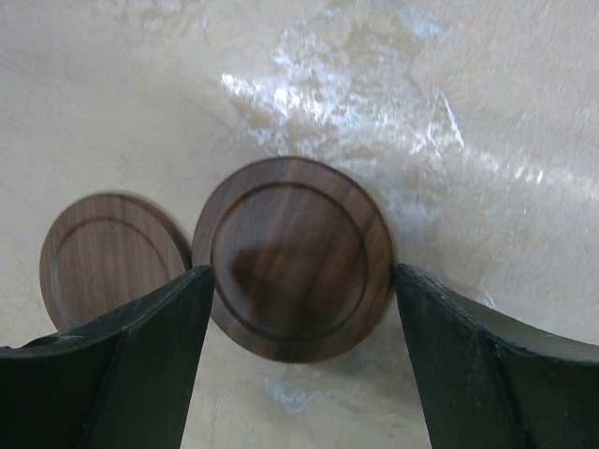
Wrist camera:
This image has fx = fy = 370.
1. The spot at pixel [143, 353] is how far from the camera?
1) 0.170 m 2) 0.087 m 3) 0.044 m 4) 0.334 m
2) 0.087 m
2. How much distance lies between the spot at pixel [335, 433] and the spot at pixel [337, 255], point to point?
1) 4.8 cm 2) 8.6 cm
2) 8.6 cm
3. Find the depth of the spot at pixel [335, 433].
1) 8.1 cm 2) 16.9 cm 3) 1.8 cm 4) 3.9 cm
2) 16.9 cm
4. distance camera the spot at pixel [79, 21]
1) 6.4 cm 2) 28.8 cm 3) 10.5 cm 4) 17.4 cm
4) 17.4 cm
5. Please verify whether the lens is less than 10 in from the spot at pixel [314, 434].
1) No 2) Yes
2) Yes
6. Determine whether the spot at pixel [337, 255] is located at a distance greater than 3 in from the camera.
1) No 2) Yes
2) Yes
